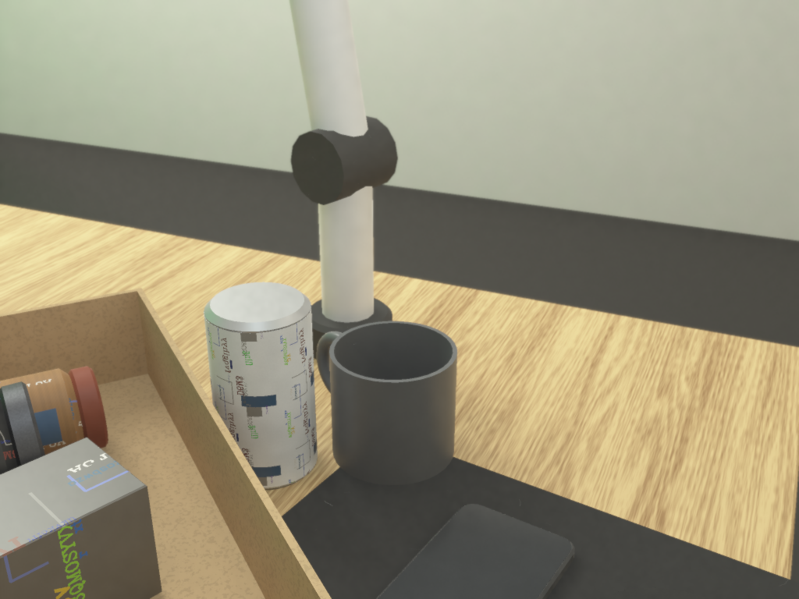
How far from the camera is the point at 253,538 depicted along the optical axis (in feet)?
1.647

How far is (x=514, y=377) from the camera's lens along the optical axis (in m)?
0.730

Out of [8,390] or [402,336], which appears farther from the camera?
[402,336]

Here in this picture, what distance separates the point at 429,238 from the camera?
271.1 centimetres

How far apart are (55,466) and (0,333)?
0.207 m

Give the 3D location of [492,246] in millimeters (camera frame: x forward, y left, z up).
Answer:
(2657, -269, 154)

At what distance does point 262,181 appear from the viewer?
318.8 cm

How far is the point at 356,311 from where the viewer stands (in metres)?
0.736

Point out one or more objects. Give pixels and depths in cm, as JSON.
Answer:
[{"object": "can", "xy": [265, 377], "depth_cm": 55.8}]

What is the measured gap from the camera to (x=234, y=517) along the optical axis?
0.537 m

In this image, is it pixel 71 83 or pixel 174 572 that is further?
pixel 71 83

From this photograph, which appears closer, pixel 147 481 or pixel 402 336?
pixel 147 481

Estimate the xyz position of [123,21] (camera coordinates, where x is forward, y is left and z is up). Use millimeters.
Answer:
(3304, 988, 996)

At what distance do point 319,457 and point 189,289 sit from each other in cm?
30.8

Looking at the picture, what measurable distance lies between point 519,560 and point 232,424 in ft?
0.635

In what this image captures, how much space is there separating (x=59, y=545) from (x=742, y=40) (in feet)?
8.252

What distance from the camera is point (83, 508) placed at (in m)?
0.461

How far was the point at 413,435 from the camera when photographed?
589 millimetres
